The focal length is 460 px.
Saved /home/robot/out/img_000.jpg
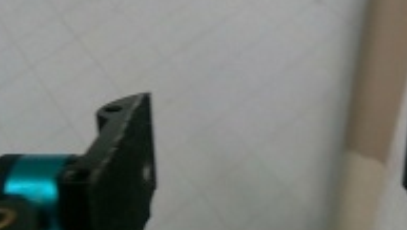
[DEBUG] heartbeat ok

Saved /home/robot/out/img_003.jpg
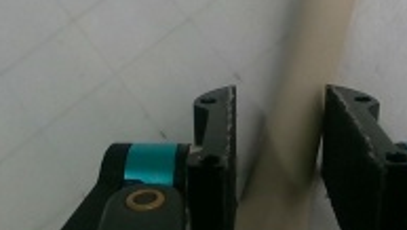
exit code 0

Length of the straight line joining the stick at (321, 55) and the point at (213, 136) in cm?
Somewhere around 4.9cm.
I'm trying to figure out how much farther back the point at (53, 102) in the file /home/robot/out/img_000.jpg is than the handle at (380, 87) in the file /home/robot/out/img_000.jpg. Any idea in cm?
About 2.8cm.
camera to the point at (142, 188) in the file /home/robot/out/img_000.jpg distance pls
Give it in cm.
Somewhere near 9.5cm.
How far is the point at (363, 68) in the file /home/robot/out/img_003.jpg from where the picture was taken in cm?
The point at (363, 68) in the file /home/robot/out/img_003.jpg sits about 11.3cm away.
